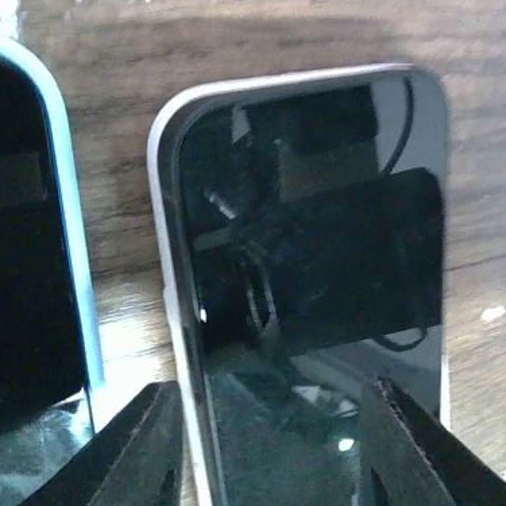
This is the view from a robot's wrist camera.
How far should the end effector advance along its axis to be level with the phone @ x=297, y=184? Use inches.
1.8
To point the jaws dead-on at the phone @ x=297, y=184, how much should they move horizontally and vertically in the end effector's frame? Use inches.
right 0.2, up 1.0
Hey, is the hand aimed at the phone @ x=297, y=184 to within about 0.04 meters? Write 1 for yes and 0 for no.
1
